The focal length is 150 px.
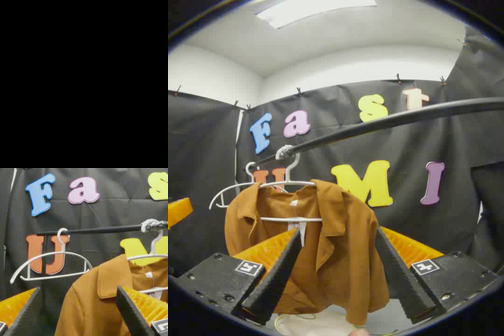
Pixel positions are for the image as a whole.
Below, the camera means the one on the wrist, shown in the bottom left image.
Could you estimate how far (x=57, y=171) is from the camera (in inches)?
39.01

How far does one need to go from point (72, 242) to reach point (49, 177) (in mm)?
603

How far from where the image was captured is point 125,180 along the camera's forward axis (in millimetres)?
837

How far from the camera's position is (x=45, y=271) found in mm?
554

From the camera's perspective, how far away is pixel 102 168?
35.20 inches

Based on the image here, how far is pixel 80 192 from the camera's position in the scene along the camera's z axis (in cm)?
92.7

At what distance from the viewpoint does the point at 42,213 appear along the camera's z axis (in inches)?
39.04

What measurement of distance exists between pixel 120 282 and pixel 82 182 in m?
0.892

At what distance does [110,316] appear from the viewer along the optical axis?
267mm

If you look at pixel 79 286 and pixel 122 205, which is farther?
pixel 122 205

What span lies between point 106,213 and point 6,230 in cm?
71.2

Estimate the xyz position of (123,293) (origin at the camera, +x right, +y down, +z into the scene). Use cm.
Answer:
(3.7, 4.6, 13.8)

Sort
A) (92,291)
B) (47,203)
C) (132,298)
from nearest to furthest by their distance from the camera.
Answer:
(132,298) → (92,291) → (47,203)

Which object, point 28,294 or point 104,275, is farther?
point 104,275

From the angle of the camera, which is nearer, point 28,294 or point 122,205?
point 28,294

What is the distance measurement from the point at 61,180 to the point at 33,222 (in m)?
0.406

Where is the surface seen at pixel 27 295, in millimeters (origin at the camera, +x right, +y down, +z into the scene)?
(-53, 49, 134)

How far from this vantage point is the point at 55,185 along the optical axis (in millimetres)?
985

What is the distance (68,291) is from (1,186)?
1063 millimetres

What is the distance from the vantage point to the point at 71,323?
10.83 inches

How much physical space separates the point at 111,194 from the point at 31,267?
0.728m

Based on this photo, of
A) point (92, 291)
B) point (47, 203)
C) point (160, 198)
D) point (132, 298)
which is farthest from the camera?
point (47, 203)

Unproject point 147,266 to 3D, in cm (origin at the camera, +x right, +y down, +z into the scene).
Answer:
(14.7, 4.3, 33.1)
